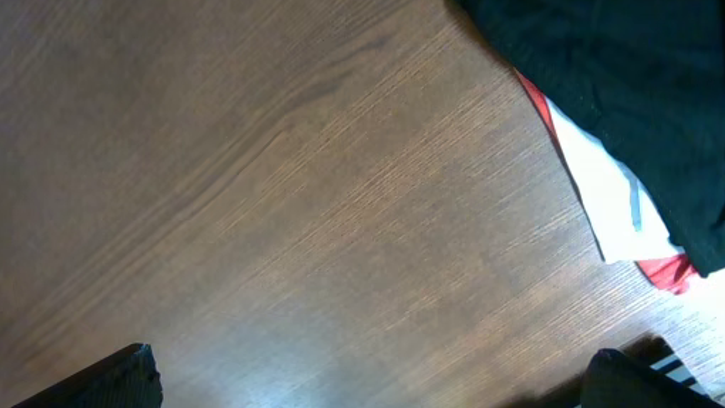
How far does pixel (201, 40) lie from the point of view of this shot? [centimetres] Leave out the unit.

34.9

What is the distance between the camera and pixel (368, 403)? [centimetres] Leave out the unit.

42.6

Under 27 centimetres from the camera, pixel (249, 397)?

no

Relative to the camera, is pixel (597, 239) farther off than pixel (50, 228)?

no

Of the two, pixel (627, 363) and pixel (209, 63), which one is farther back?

pixel (209, 63)

